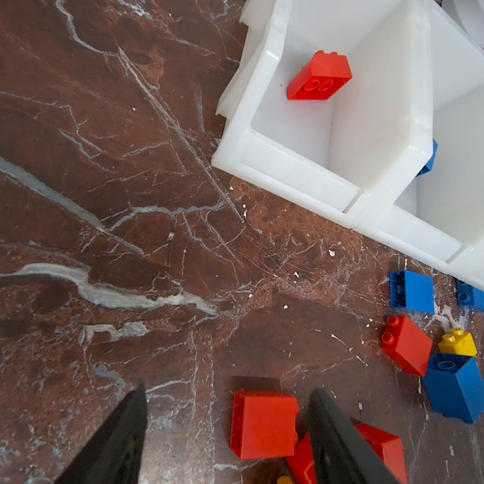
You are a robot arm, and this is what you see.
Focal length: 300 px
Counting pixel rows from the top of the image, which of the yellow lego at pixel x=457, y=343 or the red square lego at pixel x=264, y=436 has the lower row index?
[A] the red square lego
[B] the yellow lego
[B] the yellow lego
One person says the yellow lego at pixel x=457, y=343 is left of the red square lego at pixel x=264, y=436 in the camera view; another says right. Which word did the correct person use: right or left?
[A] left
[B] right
[B] right
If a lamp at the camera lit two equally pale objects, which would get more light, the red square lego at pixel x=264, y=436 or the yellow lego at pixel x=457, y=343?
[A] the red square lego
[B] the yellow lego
[A] the red square lego
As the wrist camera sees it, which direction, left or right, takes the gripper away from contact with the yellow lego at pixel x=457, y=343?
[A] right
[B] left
[B] left
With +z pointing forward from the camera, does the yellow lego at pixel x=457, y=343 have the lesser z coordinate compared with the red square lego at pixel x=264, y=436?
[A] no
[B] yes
[A] no
